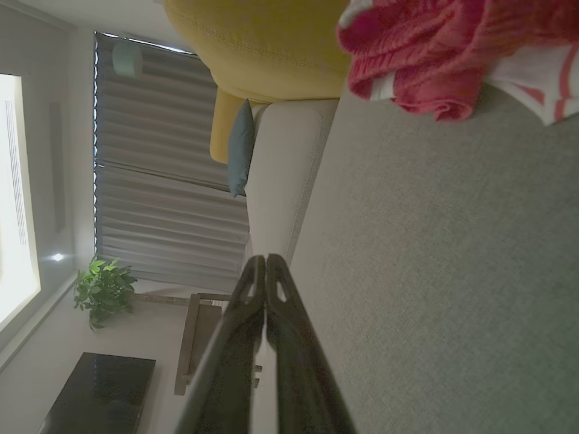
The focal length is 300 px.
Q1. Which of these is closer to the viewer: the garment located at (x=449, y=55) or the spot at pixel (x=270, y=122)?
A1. garment located at (x=449, y=55)

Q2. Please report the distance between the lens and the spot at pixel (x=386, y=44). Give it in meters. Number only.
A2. 0.152

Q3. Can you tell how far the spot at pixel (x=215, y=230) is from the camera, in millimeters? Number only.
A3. 4091

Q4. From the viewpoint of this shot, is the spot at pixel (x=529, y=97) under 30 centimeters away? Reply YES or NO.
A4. YES.

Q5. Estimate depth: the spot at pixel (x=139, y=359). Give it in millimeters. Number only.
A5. 2772

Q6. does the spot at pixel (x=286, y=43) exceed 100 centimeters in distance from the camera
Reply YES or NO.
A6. NO.

